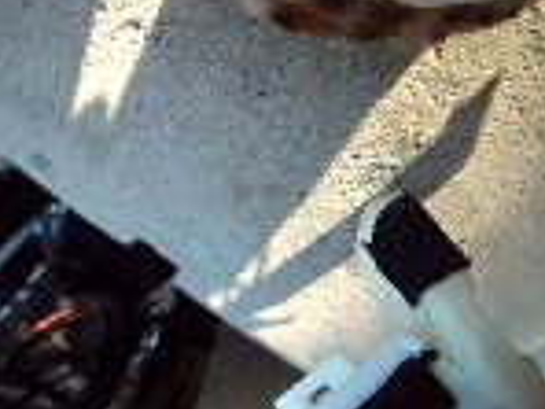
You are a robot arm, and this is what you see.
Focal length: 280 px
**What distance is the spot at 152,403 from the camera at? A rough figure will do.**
7 inches

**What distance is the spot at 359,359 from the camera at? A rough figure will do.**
7 inches

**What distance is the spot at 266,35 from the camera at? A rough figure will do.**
4 inches

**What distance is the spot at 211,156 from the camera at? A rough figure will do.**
5 inches

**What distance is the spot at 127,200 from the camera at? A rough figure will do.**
5 inches

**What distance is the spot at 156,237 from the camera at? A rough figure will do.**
6 inches

